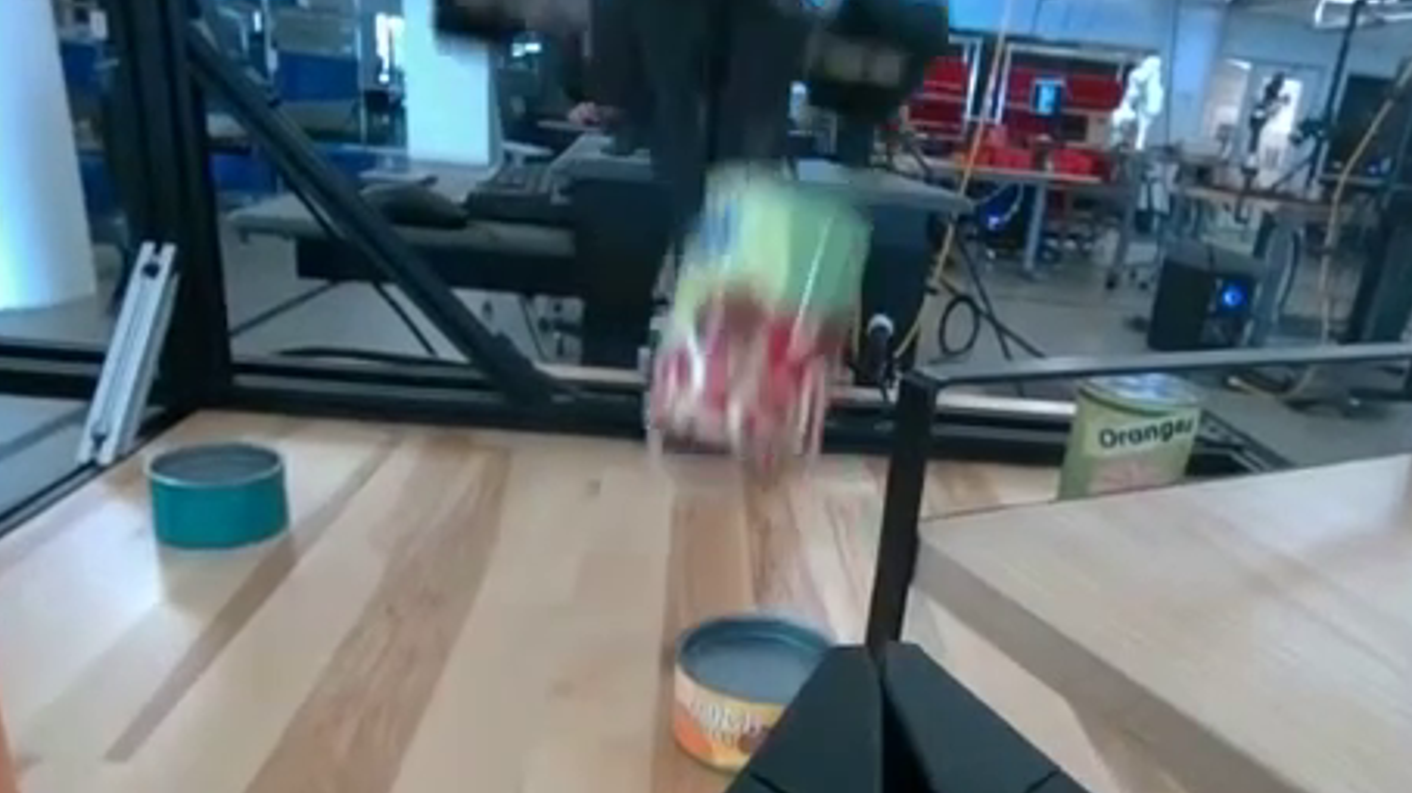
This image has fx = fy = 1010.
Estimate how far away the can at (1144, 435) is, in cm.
52.9
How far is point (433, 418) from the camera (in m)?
0.696
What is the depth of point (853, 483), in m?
0.658
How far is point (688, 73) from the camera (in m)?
0.343
